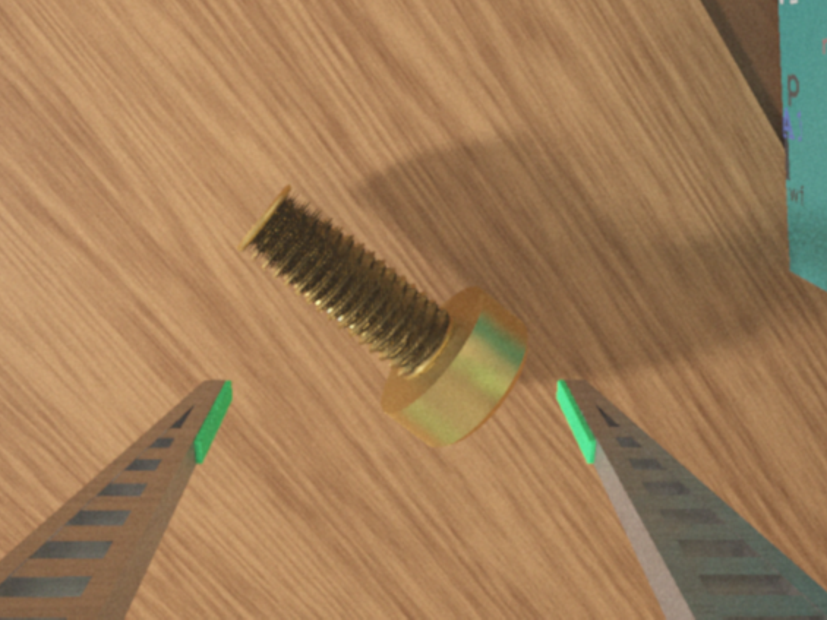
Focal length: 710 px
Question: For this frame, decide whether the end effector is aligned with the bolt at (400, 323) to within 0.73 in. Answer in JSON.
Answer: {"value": true}

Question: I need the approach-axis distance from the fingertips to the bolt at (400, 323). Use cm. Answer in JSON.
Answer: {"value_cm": 1.7}

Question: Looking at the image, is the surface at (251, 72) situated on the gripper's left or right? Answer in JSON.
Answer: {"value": "left"}

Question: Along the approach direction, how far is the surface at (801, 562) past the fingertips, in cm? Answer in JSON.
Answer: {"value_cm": 4.7}

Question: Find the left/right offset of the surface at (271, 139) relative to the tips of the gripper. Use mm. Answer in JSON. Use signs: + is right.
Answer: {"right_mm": -31}

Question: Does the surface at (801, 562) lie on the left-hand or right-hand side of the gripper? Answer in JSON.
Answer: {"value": "right"}

